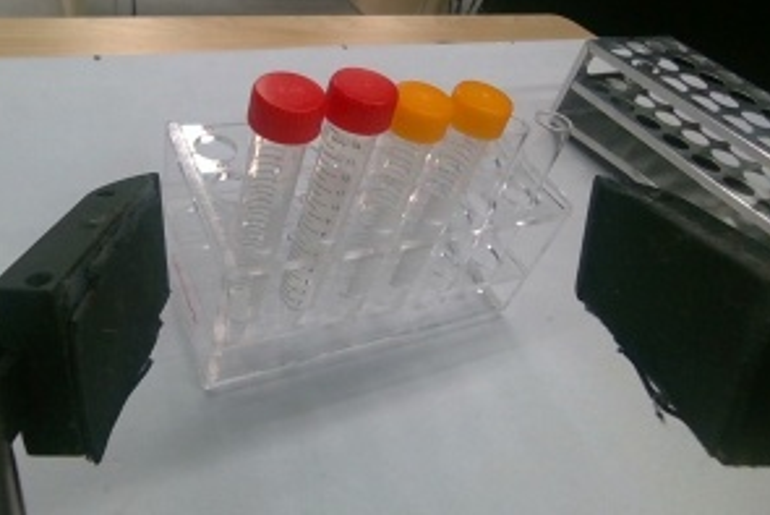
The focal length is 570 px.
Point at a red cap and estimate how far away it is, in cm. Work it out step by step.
Pixel: (358, 90)
Edge pixels: (330, 101), (395, 101)
Span in pixels = 395 − 330 = 65 px
True span ≈ 1.9 cm
Distance = focal length × true span / span in pixels = 570 × 1.9 / 65 = 16.7 cm
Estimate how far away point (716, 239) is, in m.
0.074
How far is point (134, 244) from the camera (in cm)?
8.0
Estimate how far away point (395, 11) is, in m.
2.114
